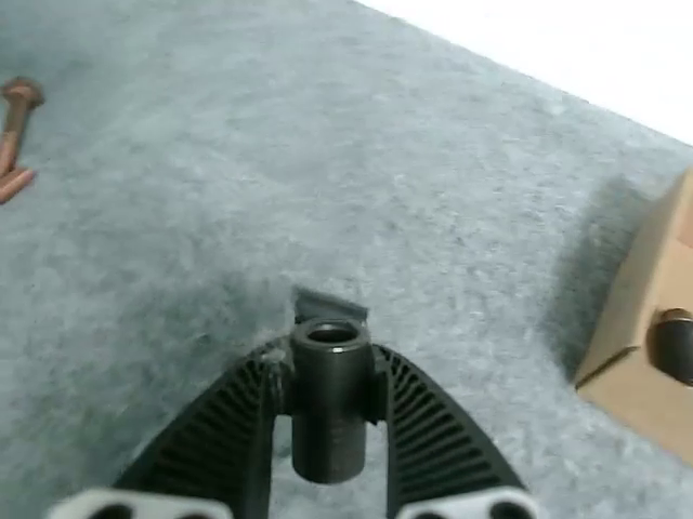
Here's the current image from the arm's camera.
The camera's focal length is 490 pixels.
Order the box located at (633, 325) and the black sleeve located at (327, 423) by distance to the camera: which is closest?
the black sleeve
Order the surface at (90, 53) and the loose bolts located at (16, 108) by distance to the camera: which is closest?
the loose bolts located at (16, 108)
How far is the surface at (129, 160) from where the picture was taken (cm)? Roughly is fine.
about 29 cm
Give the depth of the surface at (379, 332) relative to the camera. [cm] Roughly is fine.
about 25 cm
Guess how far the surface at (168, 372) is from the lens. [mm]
about 219 mm
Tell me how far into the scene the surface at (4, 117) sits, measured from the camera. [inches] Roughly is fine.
about 12 in
